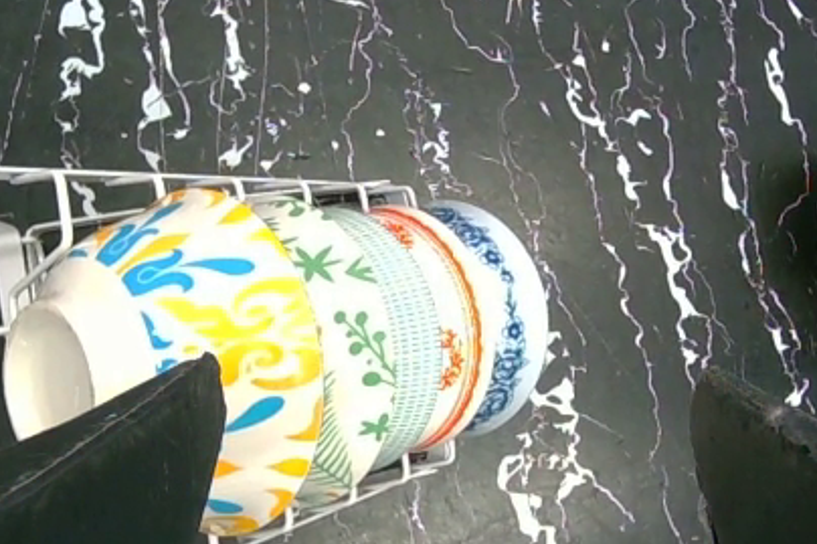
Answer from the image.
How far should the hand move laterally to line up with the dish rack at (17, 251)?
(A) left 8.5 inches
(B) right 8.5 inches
(A)

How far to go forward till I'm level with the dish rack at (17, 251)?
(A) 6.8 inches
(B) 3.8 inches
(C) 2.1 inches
(A)

